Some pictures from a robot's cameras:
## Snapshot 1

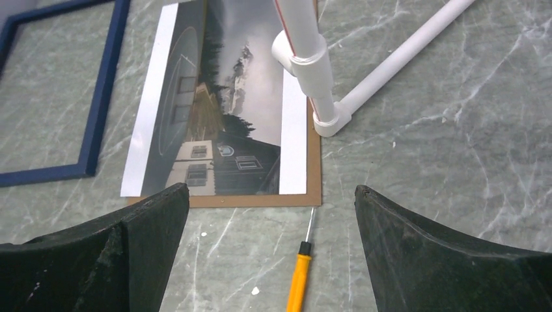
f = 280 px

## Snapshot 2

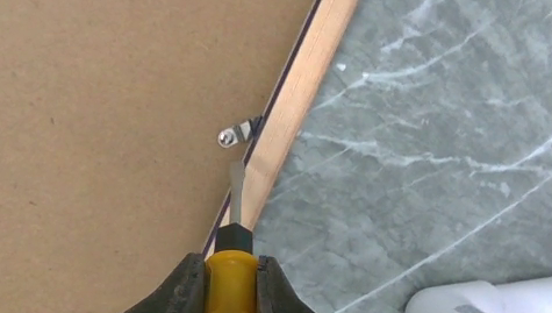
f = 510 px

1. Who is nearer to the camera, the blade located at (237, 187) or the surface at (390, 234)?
blade located at (237, 187)
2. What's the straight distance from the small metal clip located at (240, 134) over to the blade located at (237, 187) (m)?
0.044
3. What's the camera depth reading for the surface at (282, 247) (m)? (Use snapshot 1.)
0.369
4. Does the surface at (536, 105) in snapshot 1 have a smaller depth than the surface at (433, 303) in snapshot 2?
no
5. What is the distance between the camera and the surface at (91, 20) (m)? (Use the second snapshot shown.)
0.197
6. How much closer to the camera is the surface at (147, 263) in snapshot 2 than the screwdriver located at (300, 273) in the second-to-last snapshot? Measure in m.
0.117
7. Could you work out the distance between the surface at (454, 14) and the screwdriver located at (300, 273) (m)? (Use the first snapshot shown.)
0.418
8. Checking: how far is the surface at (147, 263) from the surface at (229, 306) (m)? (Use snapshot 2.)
0.110
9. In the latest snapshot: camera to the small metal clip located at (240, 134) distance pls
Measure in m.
0.223
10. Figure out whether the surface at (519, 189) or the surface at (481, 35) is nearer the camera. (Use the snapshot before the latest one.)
surface at (519, 189)
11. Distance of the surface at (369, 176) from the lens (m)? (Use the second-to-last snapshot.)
0.374
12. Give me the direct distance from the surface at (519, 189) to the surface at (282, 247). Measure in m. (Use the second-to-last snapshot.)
0.294
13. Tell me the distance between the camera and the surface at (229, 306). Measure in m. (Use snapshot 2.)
0.121
